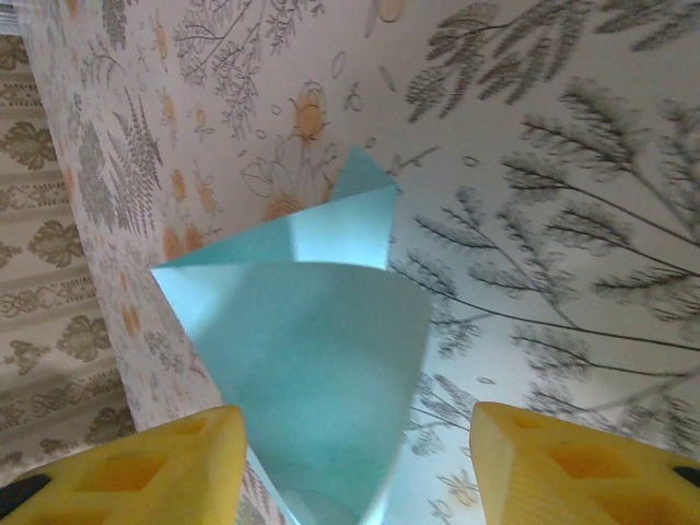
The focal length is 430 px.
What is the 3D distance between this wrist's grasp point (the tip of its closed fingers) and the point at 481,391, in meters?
0.045

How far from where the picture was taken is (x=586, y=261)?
0.092 metres

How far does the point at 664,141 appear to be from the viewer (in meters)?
0.077

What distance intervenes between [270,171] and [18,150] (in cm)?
60.6

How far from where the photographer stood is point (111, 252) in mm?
443

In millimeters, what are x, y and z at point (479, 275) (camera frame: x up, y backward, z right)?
(-3, -113, 34)

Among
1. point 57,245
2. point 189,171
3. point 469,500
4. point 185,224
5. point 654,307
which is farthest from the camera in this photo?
point 57,245

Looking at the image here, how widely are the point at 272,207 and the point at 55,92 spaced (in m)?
0.446

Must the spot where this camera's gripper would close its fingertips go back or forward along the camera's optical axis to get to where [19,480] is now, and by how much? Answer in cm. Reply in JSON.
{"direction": "back", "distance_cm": 3.0}

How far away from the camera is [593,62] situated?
0.270 ft

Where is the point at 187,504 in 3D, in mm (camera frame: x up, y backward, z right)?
(-37, -64, -25)

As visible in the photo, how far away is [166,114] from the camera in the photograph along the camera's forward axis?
24.7 cm

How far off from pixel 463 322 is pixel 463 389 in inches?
0.86

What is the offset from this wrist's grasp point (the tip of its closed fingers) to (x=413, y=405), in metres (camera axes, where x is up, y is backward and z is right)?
(-0.013, -0.052, 0.020)

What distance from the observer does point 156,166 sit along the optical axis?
27.8cm

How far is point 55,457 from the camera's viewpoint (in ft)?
1.914

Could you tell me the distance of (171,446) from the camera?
72mm

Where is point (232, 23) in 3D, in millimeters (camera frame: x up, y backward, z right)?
(98, -173, -49)

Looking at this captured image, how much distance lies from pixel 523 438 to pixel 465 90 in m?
0.079

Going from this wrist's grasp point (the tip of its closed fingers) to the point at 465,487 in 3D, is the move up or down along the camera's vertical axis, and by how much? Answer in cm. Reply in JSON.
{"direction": "down", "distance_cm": 3.6}

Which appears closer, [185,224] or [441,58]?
[441,58]

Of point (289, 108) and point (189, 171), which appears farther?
point (189, 171)

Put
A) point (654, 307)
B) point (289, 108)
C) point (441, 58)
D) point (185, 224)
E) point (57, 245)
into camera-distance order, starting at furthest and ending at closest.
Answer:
point (57, 245)
point (185, 224)
point (289, 108)
point (441, 58)
point (654, 307)

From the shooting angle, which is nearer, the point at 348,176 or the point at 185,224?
the point at 348,176

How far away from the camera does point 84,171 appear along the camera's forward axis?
0.445 metres

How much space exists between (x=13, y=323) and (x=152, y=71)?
1.661 feet
